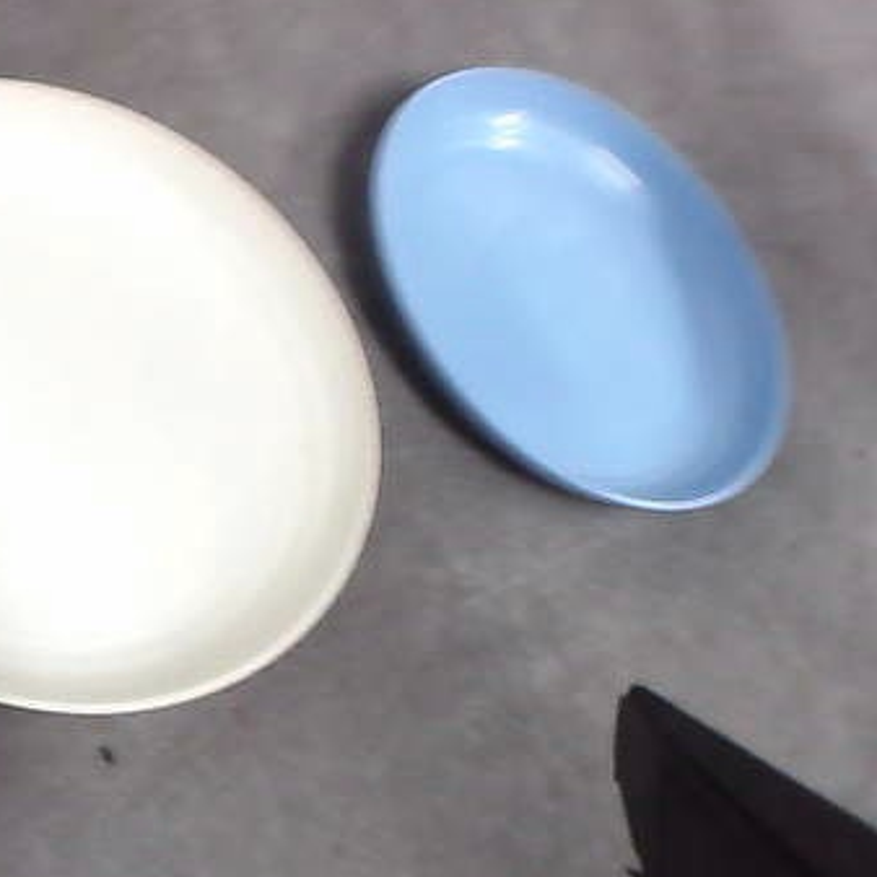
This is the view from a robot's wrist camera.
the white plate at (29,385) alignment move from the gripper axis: 7.7 cm left / 3.8 cm down
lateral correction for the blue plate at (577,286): Right
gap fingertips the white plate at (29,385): 25.5 cm
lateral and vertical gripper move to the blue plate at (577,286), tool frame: 12.7 cm right / 4.1 cm down
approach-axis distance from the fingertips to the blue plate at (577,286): 38.8 cm
